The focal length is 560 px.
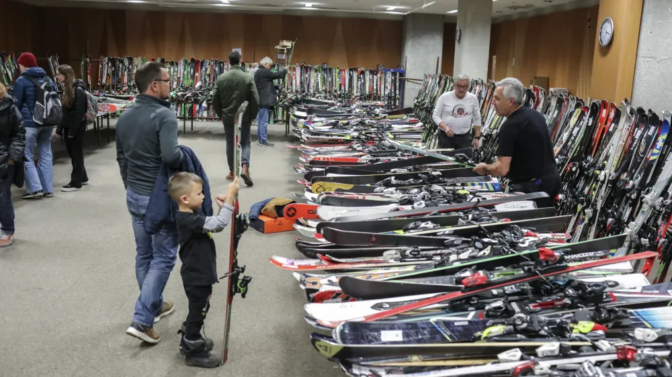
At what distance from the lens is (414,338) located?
2.08 metres

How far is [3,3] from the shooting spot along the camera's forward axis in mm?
14617

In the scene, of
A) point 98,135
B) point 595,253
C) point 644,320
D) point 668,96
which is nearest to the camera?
point 644,320

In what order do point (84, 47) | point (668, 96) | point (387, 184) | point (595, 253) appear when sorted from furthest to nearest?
point (84, 47), point (668, 96), point (387, 184), point (595, 253)

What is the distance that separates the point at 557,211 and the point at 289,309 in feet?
8.18

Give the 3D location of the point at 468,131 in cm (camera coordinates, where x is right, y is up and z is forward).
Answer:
(153, 66, 650)

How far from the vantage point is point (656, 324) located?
7.11 ft

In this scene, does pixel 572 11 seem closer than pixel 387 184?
No

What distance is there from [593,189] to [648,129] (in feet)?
1.98

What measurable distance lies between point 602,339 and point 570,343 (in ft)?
0.42

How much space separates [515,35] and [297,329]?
1534 cm

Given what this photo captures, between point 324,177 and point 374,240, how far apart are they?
1669mm

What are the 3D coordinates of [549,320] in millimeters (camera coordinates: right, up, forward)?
(806, -499, 2113)

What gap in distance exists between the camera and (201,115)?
551 inches

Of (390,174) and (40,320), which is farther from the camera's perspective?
(390,174)

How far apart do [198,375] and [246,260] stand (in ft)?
5.89

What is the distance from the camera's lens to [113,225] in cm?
554

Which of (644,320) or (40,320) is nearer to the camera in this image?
(644,320)

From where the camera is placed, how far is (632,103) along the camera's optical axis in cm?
655

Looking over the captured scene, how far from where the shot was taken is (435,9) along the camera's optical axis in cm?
1521

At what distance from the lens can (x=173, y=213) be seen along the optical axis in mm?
2998

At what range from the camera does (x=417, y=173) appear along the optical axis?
15.0 ft

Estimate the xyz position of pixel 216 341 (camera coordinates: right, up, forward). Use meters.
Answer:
(-0.69, -0.89, 3.23)
